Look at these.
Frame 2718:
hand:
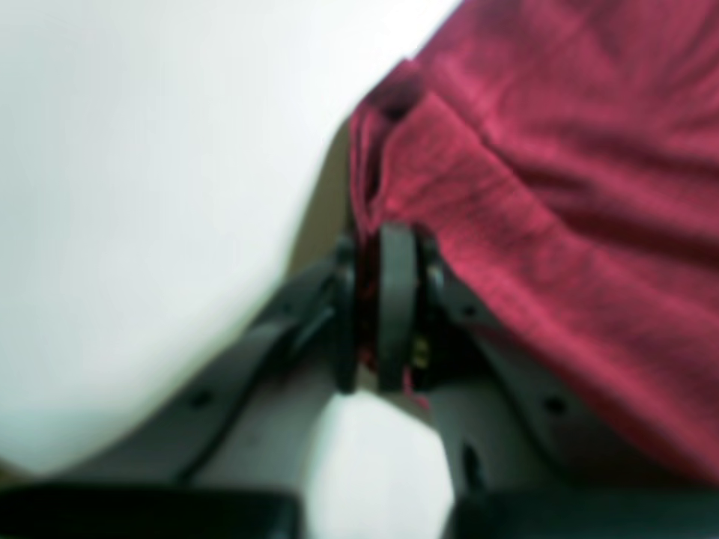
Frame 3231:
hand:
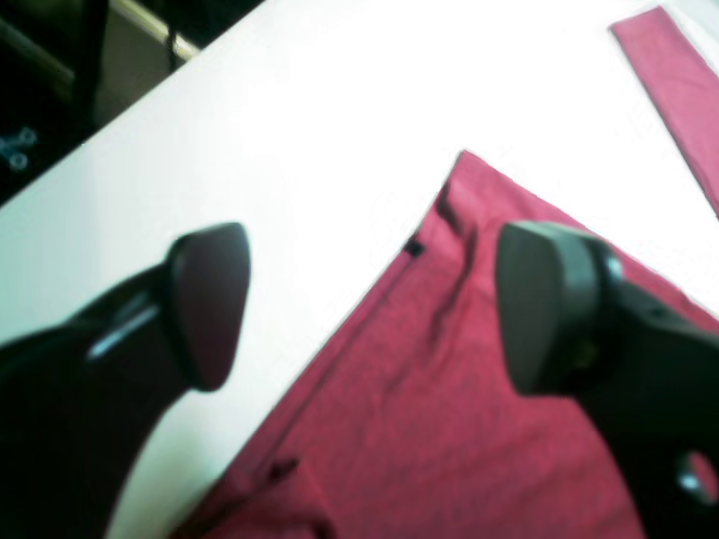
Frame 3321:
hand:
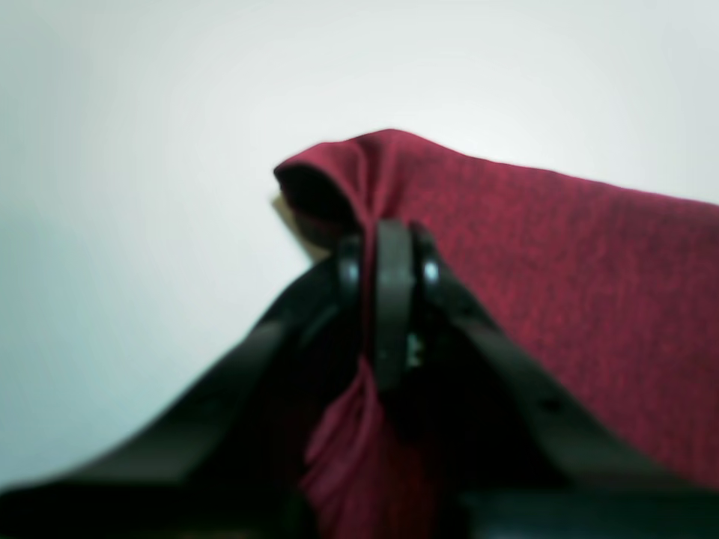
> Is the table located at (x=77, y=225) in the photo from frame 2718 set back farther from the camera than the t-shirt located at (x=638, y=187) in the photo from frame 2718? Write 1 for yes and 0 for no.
0
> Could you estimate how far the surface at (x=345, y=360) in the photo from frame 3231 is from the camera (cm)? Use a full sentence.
The camera is separated from the surface at (x=345, y=360) in the photo from frame 3231 by 24.5cm.
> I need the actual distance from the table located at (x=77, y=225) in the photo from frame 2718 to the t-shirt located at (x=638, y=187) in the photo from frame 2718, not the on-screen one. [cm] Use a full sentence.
The distance of the table located at (x=77, y=225) in the photo from frame 2718 from the t-shirt located at (x=638, y=187) in the photo from frame 2718 is about 18.5cm.
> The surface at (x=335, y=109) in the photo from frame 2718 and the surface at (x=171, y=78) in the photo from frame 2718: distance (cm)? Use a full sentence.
Taking depth into account, the surface at (x=335, y=109) in the photo from frame 2718 and the surface at (x=171, y=78) in the photo from frame 2718 are 4.7cm apart.
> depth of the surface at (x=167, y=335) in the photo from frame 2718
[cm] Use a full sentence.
The picture puts the surface at (x=167, y=335) in the photo from frame 2718 at a depth of 12.8cm.
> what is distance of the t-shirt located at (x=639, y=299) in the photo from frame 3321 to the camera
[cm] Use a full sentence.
The range from the camera to the t-shirt located at (x=639, y=299) in the photo from frame 3321 is 12.3cm.
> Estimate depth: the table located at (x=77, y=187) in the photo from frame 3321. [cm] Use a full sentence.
In camera coordinates, the table located at (x=77, y=187) in the photo from frame 3321 has a depth of 14.1cm.
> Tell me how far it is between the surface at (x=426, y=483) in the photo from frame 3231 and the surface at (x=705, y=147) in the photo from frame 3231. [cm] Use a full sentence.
As the crow flies, the surface at (x=426, y=483) in the photo from frame 3231 to the surface at (x=705, y=147) in the photo from frame 3231 is 42.0cm.
